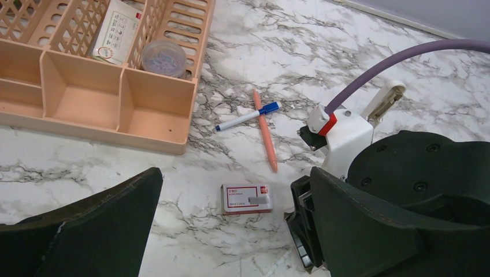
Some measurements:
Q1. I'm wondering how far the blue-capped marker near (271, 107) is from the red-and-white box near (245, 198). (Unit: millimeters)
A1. The vector from the red-and-white box near (245, 198) to the blue-capped marker near (271, 107) has a length of 148 mm.

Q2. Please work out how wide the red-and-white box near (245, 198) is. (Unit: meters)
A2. The red-and-white box near (245, 198) is roughly 0.037 m across.

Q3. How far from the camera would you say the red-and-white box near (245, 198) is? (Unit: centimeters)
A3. From the viewpoint of this photo, the red-and-white box near (245, 198) is 33.6 cm away.

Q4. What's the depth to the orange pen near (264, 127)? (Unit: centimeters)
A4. From where the picture was taken, the orange pen near (264, 127) is about 39.2 cm away.

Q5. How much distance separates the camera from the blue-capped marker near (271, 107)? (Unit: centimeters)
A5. In camera coordinates, the blue-capped marker near (271, 107) has a depth of 39.2 cm.

